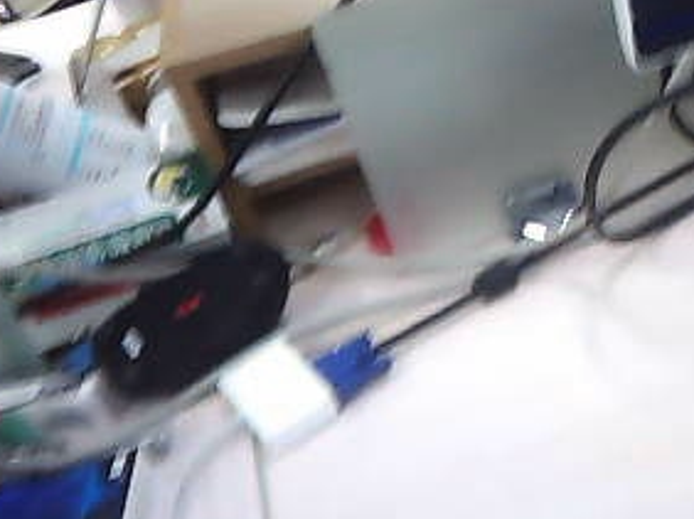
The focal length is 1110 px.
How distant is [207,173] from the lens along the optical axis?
2.111 feet

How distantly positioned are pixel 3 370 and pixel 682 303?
1.162ft

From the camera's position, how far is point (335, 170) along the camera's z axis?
711 mm

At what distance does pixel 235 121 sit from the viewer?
0.627m

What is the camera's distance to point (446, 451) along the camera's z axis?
51.0 centimetres

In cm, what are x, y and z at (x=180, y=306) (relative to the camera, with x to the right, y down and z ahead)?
(-8.5, 2.4, 59.6)

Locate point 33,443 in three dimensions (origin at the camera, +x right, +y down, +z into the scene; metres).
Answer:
(-0.153, 0.091, 0.579)

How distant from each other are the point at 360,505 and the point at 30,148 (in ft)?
0.970

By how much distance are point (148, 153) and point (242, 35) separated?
0.332 ft

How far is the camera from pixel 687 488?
44.9 centimetres

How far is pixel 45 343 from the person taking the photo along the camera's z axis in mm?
627

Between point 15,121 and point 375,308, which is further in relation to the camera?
point 15,121

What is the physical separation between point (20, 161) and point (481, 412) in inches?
12.07

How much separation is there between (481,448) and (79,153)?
30.5 centimetres

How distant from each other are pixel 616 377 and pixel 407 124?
17.0 cm

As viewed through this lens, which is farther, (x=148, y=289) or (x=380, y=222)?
(x=380, y=222)

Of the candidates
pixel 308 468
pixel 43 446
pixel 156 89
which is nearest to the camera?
pixel 308 468

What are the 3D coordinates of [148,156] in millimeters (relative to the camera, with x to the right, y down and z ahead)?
(-114, -60, 674)

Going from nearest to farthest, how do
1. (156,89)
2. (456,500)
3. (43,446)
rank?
1. (456,500)
2. (43,446)
3. (156,89)

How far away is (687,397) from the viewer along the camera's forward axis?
48.8cm

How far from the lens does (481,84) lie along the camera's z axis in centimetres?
56.8

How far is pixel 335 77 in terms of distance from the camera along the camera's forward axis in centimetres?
55.8

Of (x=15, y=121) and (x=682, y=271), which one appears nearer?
(x=682, y=271)
